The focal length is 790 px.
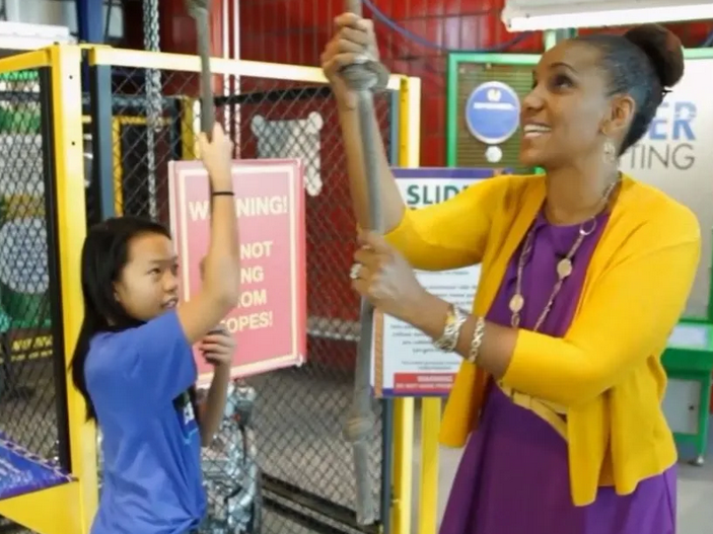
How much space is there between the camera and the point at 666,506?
126cm

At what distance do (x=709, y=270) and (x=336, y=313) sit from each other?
7.24 ft

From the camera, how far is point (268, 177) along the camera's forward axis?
2.16 m

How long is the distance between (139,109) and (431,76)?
2142 millimetres

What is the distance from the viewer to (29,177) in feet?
7.79

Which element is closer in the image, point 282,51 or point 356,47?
point 356,47

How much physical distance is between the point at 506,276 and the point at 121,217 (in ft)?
2.86

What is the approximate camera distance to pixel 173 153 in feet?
9.43

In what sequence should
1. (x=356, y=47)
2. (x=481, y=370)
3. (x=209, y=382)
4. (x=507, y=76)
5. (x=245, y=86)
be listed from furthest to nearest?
(x=245, y=86), (x=507, y=76), (x=209, y=382), (x=481, y=370), (x=356, y=47)

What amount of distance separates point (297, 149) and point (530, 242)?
80.3 inches

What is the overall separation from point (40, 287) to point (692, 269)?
2209 millimetres

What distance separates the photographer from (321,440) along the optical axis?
4107 millimetres

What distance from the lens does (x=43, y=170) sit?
1811mm

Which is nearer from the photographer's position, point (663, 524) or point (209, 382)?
point (663, 524)

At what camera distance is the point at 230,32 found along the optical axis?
545 cm

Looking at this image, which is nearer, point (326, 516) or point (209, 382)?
point (209, 382)

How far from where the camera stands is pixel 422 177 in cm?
230

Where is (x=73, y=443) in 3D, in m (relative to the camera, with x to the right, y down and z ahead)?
(-0.66, 0.41, 1.85)

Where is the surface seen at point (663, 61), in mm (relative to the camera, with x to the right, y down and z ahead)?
(477, -320, 1226)

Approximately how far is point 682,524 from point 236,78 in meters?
2.92

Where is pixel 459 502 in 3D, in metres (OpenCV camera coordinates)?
(0.18, 0.40, 1.35)

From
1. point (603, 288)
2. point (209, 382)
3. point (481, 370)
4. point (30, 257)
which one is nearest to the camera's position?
point (603, 288)

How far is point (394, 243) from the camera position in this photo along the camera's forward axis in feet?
4.31
